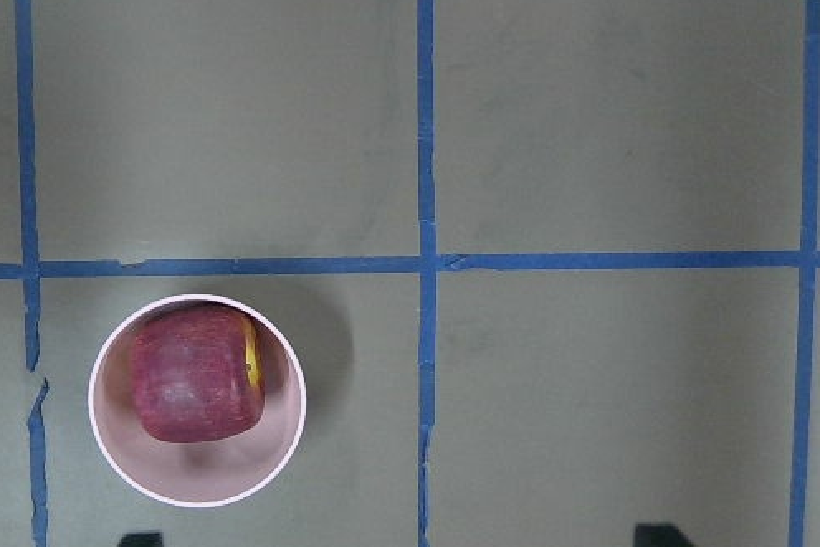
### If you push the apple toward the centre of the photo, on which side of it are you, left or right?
left

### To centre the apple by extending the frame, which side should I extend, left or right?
left

